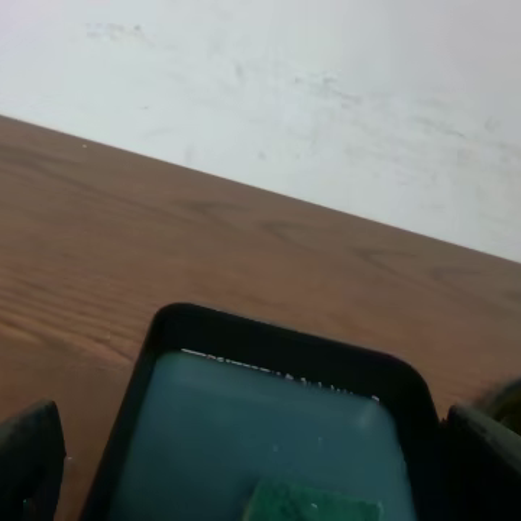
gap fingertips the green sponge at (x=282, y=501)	0.15 m
